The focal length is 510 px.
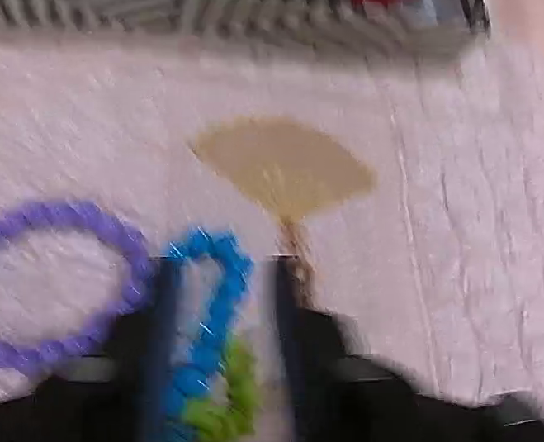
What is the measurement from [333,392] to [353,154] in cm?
14.0

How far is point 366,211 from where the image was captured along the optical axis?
20.5 centimetres

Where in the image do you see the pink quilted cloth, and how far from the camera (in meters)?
[516, 249], 0.222 meters

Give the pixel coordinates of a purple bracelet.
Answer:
(62, 213)

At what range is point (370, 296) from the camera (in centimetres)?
19.4

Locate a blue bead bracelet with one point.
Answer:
(231, 278)

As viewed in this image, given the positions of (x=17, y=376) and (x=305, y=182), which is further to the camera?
(x=305, y=182)

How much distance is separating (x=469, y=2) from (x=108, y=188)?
0.628ft

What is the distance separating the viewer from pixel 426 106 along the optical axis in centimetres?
23.1

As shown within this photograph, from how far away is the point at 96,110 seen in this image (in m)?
0.18

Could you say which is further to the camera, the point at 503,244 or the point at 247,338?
the point at 503,244

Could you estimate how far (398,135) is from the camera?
22.0 cm

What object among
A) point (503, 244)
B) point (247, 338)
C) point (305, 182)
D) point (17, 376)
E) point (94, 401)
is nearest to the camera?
point (94, 401)

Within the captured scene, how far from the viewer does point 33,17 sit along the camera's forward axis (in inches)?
6.86

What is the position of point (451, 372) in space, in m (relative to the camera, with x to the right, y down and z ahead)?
(0.074, 0.064, 0.194)

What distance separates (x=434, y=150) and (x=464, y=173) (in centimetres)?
1.8

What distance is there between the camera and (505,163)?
0.773 feet

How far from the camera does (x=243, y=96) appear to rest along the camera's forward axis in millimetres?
202

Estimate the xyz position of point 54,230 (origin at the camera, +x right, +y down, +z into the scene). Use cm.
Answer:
(-7.5, 0.5, 16.6)

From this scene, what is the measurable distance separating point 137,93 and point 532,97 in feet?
0.70
